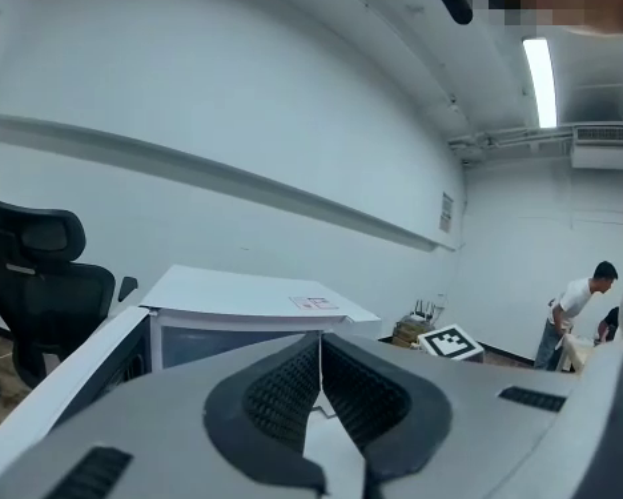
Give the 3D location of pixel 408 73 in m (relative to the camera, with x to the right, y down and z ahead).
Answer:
(1.037, -1.894, 1.588)

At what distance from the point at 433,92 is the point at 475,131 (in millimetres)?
1048

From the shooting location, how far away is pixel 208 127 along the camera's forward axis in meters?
1.002

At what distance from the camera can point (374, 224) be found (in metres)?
2.017

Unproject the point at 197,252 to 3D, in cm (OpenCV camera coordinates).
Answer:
(-73.8, 2.3, 121.3)

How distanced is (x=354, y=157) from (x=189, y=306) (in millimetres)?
1662

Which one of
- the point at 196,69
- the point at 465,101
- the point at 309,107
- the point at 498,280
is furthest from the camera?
the point at 498,280

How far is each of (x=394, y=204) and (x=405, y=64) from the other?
152.2cm

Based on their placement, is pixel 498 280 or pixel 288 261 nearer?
pixel 288 261

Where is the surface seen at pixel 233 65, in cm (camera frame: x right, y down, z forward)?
(-52.5, -119.8, 97.9)

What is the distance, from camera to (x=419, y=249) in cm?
252.3

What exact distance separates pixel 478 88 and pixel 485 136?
2.165 feet

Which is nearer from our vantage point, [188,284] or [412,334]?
[188,284]

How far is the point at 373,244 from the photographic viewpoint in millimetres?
2050

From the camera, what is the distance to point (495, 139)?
6.009 feet

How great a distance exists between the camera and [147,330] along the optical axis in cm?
22.0

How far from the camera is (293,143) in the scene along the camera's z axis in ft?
4.237

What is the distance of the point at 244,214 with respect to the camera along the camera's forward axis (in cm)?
134.7

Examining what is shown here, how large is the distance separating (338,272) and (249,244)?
868 mm

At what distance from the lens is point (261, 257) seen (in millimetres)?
1451

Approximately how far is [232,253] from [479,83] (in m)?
3.116

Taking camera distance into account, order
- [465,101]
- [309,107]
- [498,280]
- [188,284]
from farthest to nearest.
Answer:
[498,280]
[465,101]
[309,107]
[188,284]
